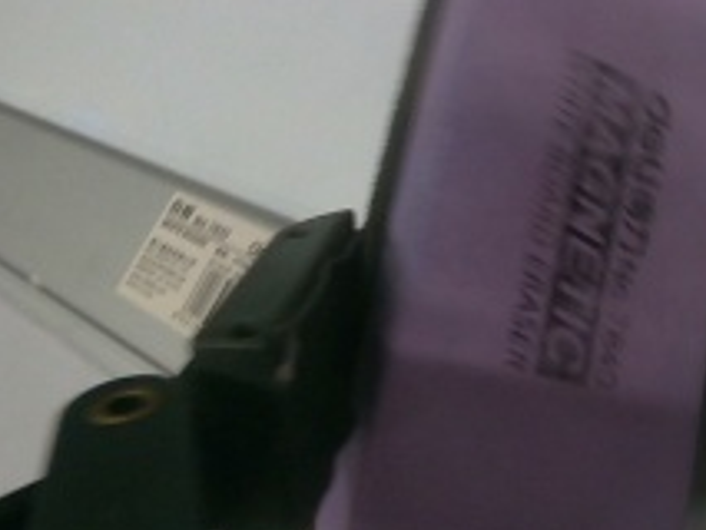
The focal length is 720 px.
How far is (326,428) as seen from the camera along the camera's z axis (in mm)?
79

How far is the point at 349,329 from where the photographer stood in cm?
8.7

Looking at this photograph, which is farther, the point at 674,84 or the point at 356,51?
the point at 356,51

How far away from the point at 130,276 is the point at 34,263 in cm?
4.7

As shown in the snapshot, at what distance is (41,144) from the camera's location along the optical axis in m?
0.254

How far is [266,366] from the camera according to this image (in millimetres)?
70

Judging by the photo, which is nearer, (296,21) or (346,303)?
(346,303)

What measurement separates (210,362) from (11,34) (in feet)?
0.927

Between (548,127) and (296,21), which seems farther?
(296,21)

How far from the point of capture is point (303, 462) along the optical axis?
74mm

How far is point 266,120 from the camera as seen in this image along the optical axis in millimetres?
205

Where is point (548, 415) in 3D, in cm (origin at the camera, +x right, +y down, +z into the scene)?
(2.4, 1.8, 8.5)

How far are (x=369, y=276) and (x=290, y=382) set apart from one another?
2.5 cm

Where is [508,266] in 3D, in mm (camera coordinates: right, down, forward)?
(19, 0, 86)

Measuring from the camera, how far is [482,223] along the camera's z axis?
86mm

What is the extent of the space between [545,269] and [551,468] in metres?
0.024

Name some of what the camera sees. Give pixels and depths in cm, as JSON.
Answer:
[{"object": "label", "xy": [187, 263], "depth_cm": 19.3}, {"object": "purple eraser", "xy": [561, 266], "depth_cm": 8.7}]

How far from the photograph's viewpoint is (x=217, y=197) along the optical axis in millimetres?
199
